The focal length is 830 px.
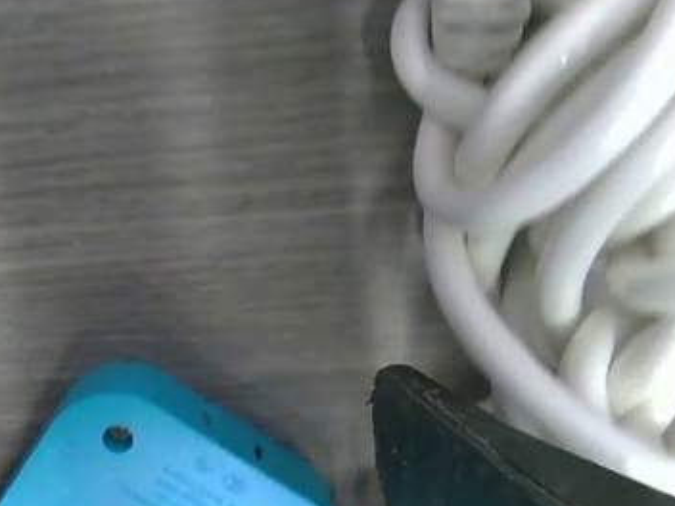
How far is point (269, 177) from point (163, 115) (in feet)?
0.077

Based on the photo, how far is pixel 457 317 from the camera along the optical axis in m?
0.149

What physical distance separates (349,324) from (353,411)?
0.019 metres

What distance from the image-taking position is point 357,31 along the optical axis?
0.516 ft

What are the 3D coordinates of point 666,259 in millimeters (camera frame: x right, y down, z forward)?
(49, 1, 140)

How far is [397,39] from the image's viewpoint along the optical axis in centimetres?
14.3

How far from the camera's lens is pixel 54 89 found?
0.500 ft

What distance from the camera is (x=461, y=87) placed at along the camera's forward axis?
0.141 meters

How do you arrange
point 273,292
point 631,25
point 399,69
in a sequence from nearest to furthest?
point 631,25 < point 399,69 < point 273,292

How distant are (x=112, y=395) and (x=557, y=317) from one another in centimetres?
8.0

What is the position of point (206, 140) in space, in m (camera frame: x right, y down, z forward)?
(-0.026, -0.022, 0.158)

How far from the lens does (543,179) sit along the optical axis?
13.6 cm

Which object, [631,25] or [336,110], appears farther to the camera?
[336,110]

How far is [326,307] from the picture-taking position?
0.170 meters

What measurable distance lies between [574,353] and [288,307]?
5.3 centimetres

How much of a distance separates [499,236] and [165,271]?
6.3 centimetres

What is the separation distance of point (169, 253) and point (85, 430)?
3.8 centimetres

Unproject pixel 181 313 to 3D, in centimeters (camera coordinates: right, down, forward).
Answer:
(-3.2, 1.2, 16.6)

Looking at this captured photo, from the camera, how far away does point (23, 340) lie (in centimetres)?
16.4

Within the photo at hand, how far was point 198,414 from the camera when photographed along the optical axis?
0.162m

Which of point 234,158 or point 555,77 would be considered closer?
point 555,77

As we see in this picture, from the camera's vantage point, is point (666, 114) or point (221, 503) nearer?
point (666, 114)

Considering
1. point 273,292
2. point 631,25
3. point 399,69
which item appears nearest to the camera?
point 631,25
